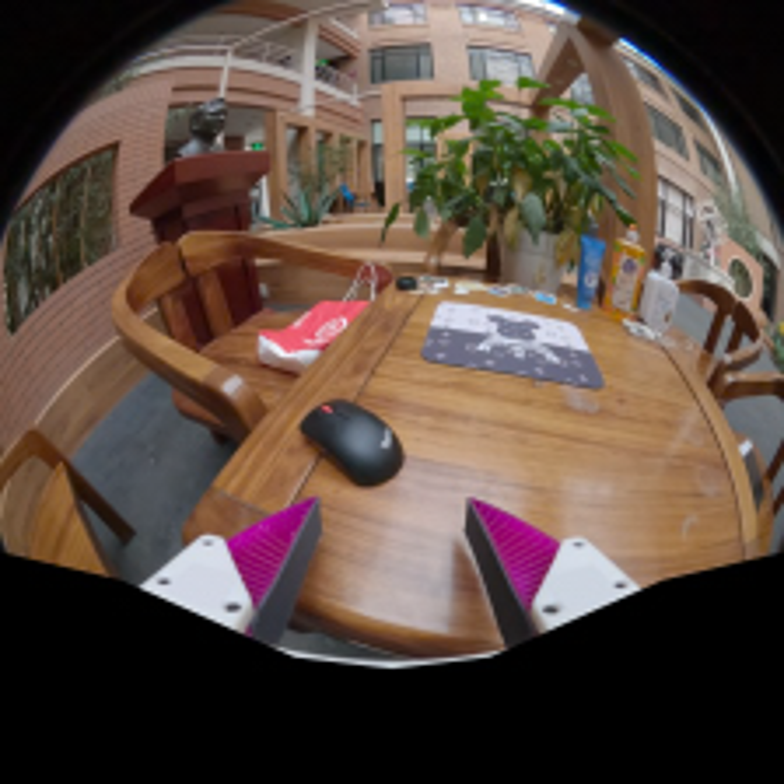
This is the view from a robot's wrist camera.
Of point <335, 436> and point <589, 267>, point <335, 436> is lower.
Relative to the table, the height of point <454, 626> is 0.000 metres.
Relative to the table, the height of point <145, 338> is 0.032 metres.
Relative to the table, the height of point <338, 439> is 0.022 metres.
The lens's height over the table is 0.208 metres.
